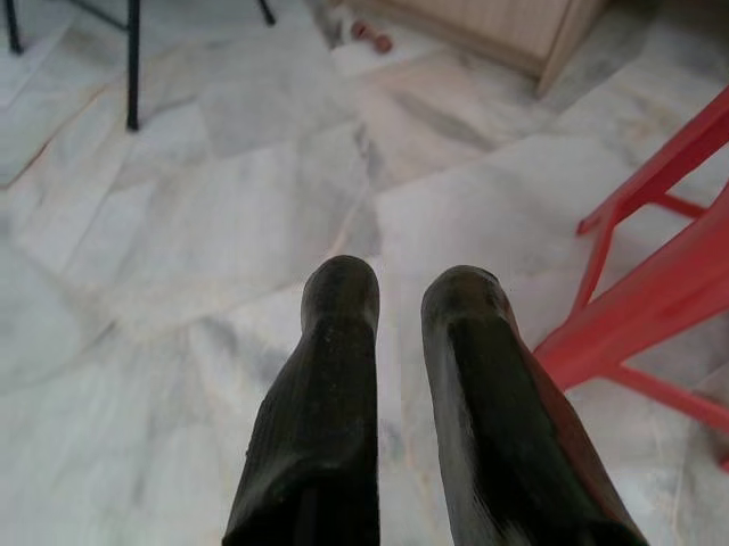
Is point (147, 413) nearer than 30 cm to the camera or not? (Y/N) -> N
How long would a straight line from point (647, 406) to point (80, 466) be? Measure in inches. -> 32.4 in
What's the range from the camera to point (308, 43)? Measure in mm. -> 1043 mm
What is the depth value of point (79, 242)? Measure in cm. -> 82.8 cm
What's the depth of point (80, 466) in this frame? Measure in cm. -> 65.6 cm
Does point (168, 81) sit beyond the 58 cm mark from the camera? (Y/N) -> Y
